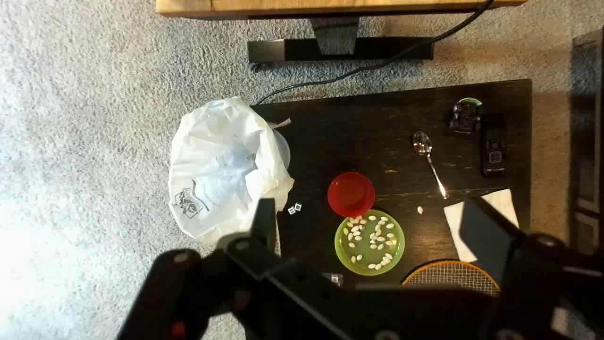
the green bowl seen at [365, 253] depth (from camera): 0.943m.
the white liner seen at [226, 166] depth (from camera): 0.680m.
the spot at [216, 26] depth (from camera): 1.256m.
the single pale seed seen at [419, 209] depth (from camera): 0.915m.
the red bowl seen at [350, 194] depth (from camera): 0.924m.
